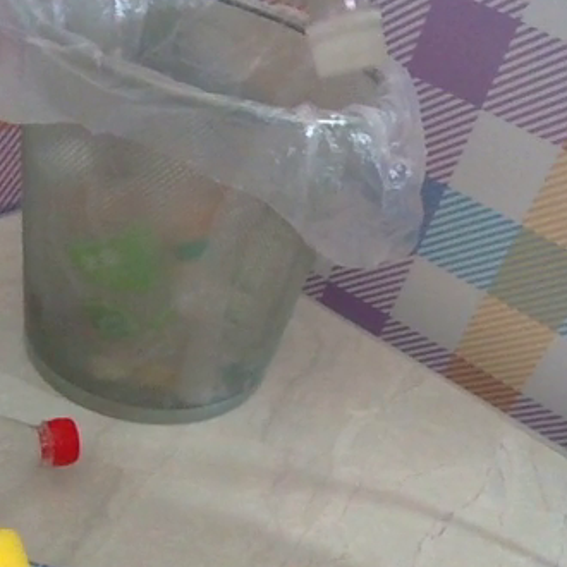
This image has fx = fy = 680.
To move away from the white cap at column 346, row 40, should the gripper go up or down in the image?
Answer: Down.
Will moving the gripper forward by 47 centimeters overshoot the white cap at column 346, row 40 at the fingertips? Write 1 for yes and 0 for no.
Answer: 1
